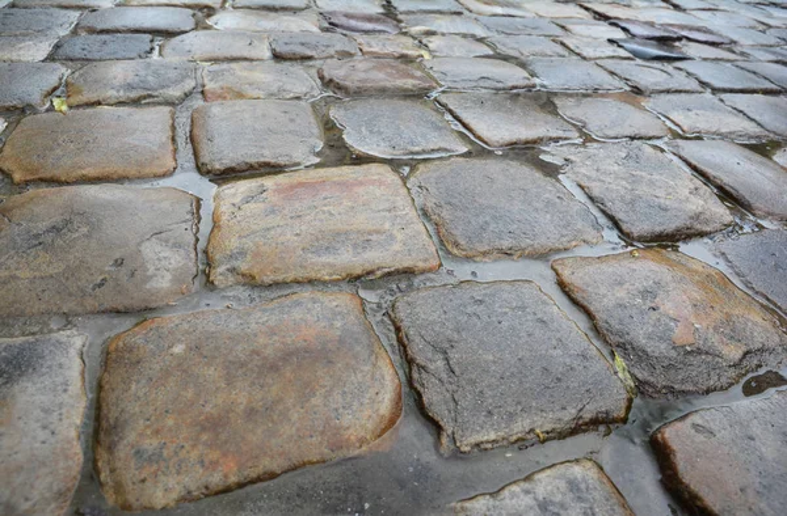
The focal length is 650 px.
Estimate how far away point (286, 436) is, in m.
0.395
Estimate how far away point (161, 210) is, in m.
0.560
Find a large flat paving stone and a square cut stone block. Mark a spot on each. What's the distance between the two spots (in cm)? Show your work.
Large flat paving stone: at (240, 397), depth: about 41.1 cm
Square cut stone block: at (318, 228), depth: about 55.5 cm
Difference in the image plane: about 11.8 cm
Depth difference = 55.5 - 41.1 = 14.4 cm
Total distance = sqrt(difference in the image plane^2 + depth difference^2) = sqrt(11.8^2 + 14.4^2) = 18.6 cm
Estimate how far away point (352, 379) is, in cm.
42.8
